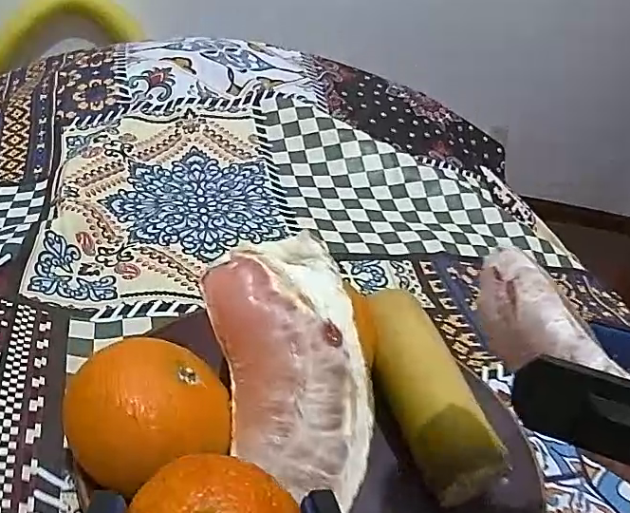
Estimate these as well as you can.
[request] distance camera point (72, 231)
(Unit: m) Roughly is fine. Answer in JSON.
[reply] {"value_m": 0.34}
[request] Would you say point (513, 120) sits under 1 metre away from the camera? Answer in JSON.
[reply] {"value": false}
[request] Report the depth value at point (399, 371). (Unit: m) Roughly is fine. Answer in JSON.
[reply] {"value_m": 0.25}
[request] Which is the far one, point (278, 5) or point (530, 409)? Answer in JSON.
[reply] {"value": "point (278, 5)"}
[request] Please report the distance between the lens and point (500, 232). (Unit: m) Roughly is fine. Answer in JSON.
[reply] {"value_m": 0.46}
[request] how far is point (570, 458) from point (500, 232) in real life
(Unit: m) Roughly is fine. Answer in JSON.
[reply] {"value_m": 0.23}
